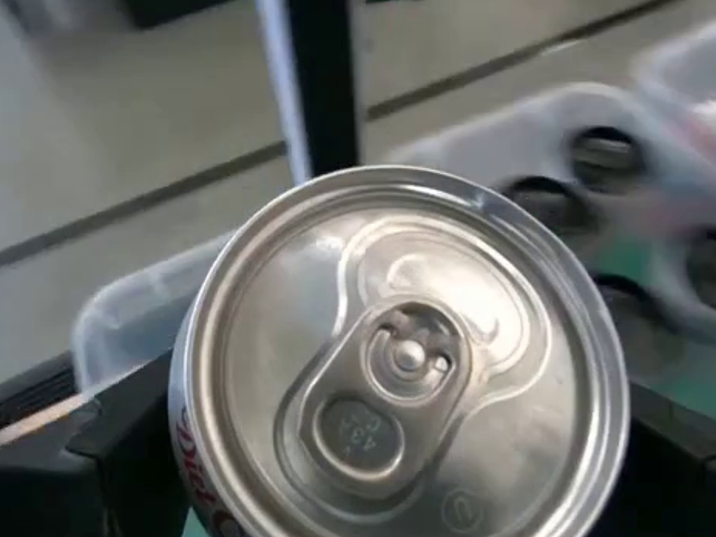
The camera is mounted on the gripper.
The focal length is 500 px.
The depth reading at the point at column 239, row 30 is 225.3 centimeters.
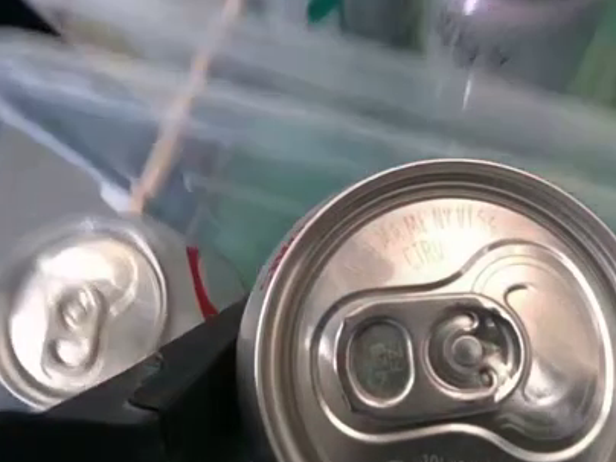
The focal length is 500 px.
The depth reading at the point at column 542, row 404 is 6.6 centimeters.
